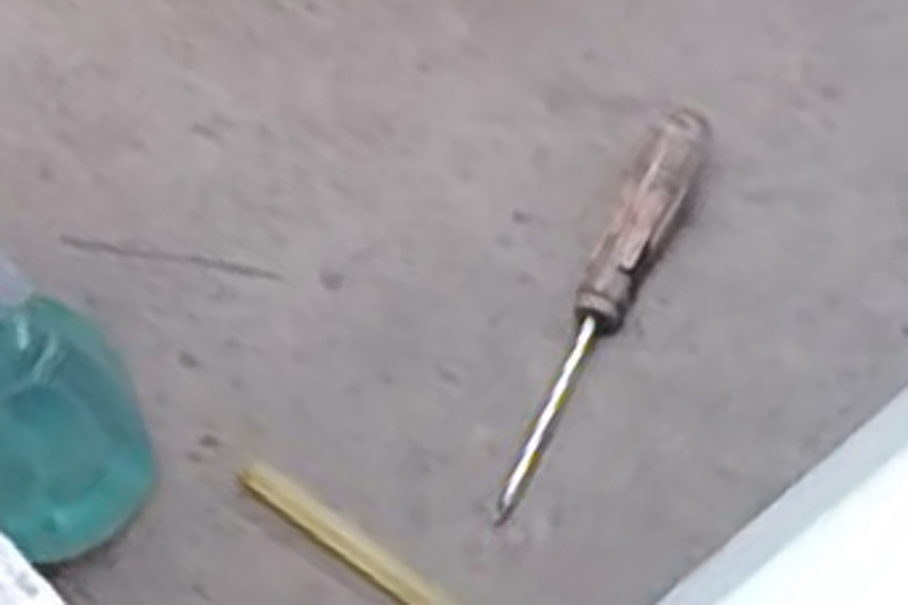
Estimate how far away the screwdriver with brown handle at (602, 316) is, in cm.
76.7
